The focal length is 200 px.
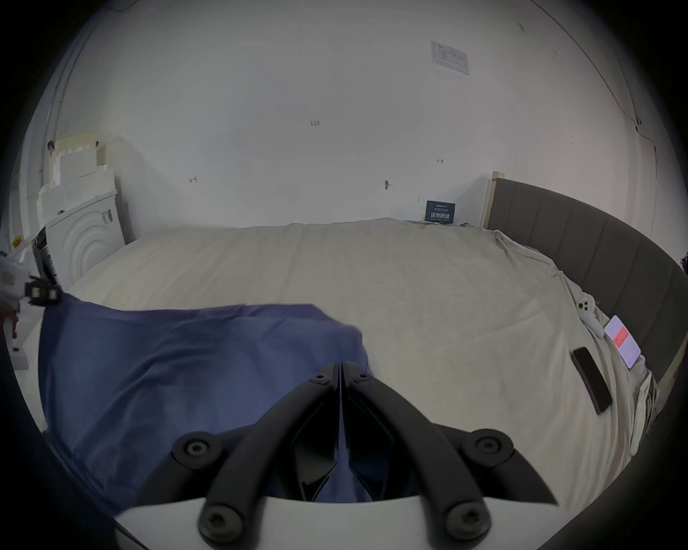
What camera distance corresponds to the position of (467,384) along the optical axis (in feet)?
0.723

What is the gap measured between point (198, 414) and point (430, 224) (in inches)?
39.19

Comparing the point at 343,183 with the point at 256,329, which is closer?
the point at 256,329

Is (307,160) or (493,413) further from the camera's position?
(307,160)

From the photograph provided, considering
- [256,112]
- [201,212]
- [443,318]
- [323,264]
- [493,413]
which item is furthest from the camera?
[201,212]

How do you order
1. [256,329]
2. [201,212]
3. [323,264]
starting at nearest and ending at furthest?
[256,329] → [323,264] → [201,212]

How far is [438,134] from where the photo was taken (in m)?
0.768

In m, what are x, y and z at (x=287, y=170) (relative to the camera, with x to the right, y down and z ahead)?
(-0.258, -0.477, 0.826)

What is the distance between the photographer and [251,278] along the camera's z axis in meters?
0.440

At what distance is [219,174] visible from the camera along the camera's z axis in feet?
2.593

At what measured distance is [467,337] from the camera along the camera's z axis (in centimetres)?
29.2

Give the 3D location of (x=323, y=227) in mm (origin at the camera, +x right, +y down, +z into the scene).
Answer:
(-85, -192, 796)

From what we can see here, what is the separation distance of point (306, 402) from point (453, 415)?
22.4cm

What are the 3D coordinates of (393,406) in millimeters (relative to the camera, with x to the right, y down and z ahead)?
(18, 48, 64)

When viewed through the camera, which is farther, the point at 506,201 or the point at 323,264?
the point at 506,201

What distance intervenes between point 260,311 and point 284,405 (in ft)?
0.959

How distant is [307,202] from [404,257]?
572 mm

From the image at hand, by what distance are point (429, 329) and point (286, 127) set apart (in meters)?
0.943

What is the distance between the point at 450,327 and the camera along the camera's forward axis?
314 mm

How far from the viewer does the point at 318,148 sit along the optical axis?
2.592 feet

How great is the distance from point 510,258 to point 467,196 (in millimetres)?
544

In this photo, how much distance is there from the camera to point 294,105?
2.224 feet

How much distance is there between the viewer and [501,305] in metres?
0.354
